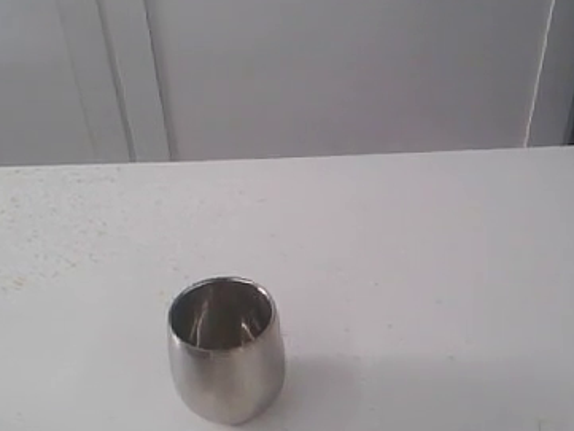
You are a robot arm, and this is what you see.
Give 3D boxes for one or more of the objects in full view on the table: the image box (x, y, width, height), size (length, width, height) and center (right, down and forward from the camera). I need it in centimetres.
silver metal cup: [169, 277, 116, 148], [6.9, 6.7, 7.5], [-3.8, 9.1, 49.6] cm

